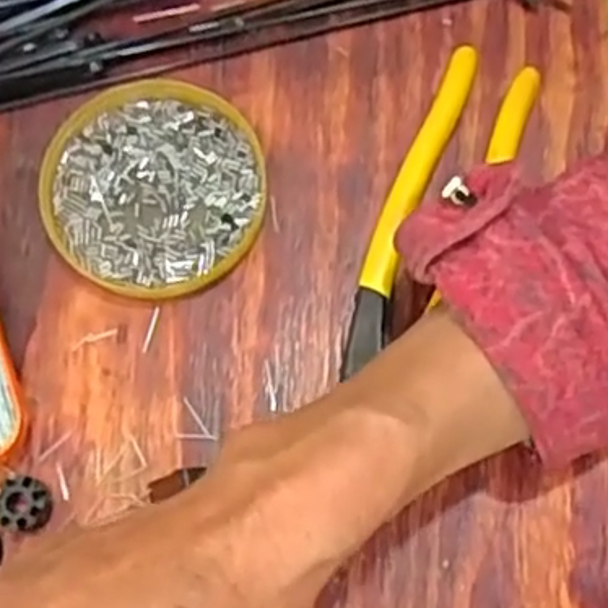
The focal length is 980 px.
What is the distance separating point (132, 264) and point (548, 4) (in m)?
0.197

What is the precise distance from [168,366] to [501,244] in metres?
0.135

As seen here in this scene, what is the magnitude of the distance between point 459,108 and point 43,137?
16.2 centimetres

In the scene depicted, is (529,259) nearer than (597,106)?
Yes

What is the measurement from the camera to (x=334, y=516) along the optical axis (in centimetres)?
26.1

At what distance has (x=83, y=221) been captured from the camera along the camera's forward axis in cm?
37.6

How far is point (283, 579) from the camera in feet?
0.846

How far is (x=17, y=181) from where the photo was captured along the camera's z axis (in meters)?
0.387

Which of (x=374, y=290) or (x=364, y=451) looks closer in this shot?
(x=364, y=451)

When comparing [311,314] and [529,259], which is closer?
[529,259]

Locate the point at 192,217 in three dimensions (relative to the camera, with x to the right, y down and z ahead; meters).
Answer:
(-0.042, -0.033, 0.374)

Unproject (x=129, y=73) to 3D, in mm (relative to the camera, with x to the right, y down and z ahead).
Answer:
(-69, -90, 393)

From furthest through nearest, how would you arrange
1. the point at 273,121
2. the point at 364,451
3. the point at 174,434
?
1. the point at 273,121
2. the point at 174,434
3. the point at 364,451

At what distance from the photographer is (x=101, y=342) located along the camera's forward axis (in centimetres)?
36.5

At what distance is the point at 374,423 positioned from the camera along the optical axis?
272 millimetres

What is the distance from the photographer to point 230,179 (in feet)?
1.237

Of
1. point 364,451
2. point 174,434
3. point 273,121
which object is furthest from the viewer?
point 273,121

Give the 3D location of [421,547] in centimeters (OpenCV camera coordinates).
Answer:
(4.0, 8.3, 33.2)

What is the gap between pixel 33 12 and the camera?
1.318ft

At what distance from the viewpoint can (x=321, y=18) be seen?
0.400 m

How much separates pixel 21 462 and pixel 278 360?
9.9 centimetres

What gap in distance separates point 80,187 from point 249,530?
6.85 inches
